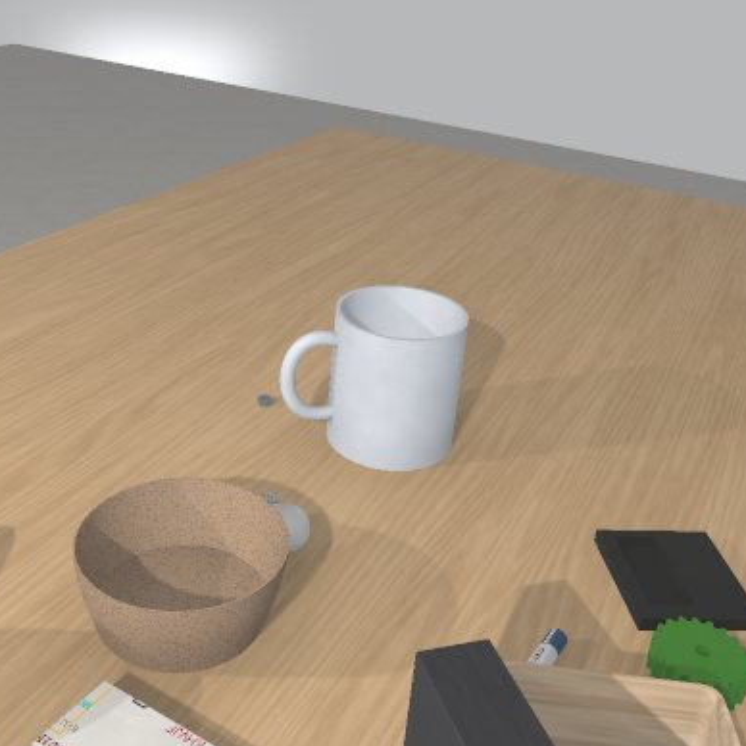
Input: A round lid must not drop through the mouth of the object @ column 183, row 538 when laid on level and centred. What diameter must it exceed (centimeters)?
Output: About 10.6 centimeters.
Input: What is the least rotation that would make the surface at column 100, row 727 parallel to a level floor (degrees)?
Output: About 0°.
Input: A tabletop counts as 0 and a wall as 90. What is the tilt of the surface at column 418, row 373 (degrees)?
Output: About 90°.
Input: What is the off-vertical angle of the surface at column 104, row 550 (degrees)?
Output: About 14°.
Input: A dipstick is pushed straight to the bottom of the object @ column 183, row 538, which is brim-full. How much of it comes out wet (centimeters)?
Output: About 3.9 centimeters.
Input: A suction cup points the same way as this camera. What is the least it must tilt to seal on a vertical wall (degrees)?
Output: About 28°.
